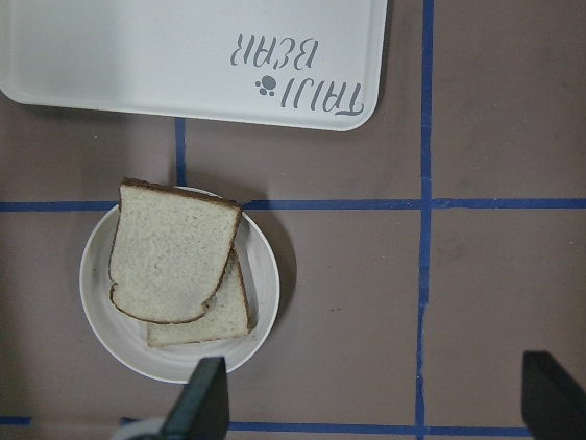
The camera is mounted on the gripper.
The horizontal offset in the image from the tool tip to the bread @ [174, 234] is 0.16 metres left.
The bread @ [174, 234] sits 0.44 metres from the camera.
